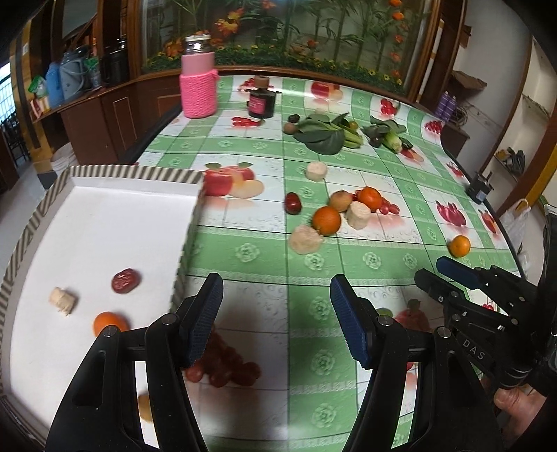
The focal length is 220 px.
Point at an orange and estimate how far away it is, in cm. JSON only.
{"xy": [459, 247], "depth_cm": 22.5}
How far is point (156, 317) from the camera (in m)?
0.150
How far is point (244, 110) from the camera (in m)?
0.444
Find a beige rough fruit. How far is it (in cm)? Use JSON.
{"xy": [304, 240], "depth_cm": 20.7}
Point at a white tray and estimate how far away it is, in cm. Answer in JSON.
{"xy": [103, 220], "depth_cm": 19.3}
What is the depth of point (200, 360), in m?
0.139
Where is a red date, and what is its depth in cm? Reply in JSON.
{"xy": [124, 281], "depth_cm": 15.0}
